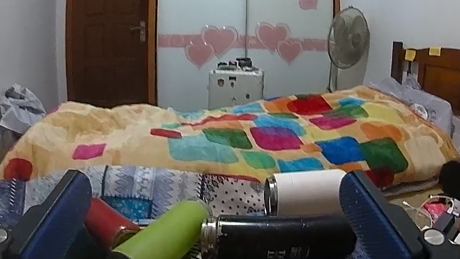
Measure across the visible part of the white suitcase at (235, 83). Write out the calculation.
Physical size ≈ 36.5 cm
Endpoints: (208, 86), (263, 82)
Size in the image = √((263 − 208)² + (86 − 82)²) = 55 px
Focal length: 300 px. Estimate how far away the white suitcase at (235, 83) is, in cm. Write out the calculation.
Depth = focal length × physical size ÷ size in the image = 300 × 36.5 ÷ 55 = 199.1 cm
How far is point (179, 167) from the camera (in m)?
0.692
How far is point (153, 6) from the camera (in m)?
2.160
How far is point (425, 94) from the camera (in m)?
1.213
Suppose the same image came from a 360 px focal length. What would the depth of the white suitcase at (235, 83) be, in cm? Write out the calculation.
Depth = focal length × physical size ÷ size in the image = 360 × 36.5 ÷ 55 = 238.9 cm
